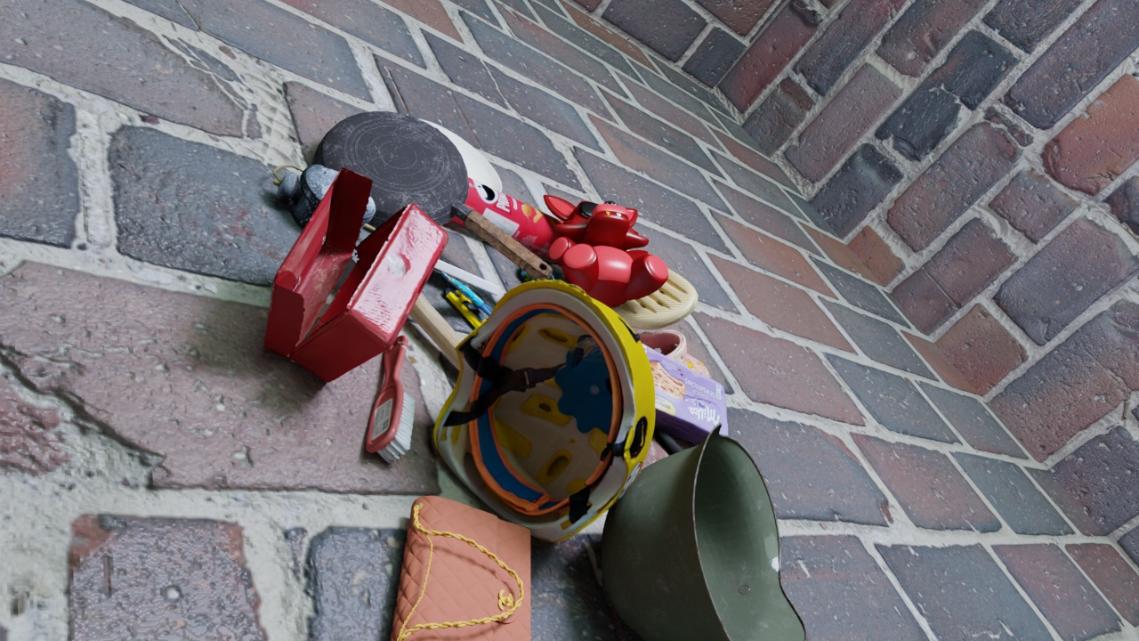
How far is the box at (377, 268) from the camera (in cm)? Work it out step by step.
Endpoints: (412, 204), (317, 377)
Actual span ~ 18.7 cm
Span in pixels = sqrt((412 - 317)**2 + (377 - 204)**2) = 197 px
Focal length ~ 820 px
Distance = focal length * actual span / span in pixels = 820 * 18.7 / 197 = 77.8 cm
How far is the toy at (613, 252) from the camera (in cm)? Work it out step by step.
Endpoints: (548, 258), (661, 259)
Actual span ~ 16.3 cm
Span in pixels = sqrt((661 - 548)**2 + (259 - 258)**2) = 113 px
Distance = focal length * actual span / span in pixels = 820 * 16.3 / 113 = 118.3 cm
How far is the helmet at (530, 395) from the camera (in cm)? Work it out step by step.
Endpoints: (628, 327), (471, 492)
Actual span ~ 22.2 cm
Span in pixels = sqrt((628 - 471)**2 + (492 - 327)**2) = 228 px
Distance = focal length * actual span / span in pixels = 820 * 22.2 / 228 = 79.8 cm
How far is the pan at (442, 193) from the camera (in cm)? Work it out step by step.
Endpoints: (319, 143), (550, 276)
Actual span ~ 34.5 cm
Span in pixels = sqrt((550 - 319)**2 + (276 - 143)**2) = 267 px
Distance = focal length * actual span / span in pixels = 820 * 34.5 / 267 = 106.0 cm
